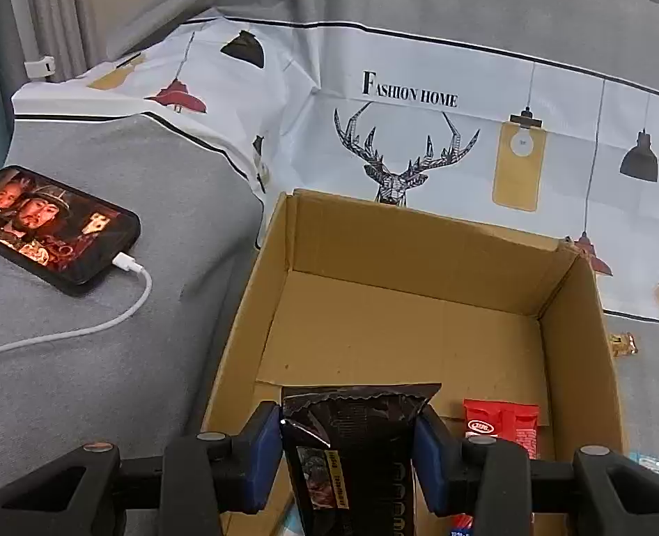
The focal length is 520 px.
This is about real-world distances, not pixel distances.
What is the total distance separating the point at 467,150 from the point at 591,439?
397 millimetres

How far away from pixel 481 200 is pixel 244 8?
40.5cm

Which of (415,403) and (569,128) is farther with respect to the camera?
(569,128)

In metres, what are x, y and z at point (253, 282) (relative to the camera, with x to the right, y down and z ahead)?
(-0.056, 0.010, 0.376)

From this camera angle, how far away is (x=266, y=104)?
1.875 ft

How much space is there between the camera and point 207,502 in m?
0.075

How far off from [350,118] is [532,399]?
395 mm

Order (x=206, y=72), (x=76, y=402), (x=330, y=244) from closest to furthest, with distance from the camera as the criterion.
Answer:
1. (x=76, y=402)
2. (x=330, y=244)
3. (x=206, y=72)

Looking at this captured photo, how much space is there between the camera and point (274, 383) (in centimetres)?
42.9

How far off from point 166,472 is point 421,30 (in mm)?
621

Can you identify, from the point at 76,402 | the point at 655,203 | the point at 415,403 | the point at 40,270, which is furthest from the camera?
the point at 655,203

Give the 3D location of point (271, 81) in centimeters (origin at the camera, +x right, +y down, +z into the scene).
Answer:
(-7.1, -22.3, 59.2)

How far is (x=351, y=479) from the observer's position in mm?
156

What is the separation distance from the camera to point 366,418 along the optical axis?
5.61 inches

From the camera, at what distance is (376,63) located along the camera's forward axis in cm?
60.4

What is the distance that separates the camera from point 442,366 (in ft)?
1.506

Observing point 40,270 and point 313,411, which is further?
point 40,270

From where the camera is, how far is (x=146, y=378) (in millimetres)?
339

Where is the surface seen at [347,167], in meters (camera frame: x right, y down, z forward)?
(0.023, -0.127, 0.647)

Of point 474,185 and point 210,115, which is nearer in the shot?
point 210,115

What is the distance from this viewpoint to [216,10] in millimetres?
636

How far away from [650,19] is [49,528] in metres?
0.749

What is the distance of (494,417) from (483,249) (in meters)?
0.152
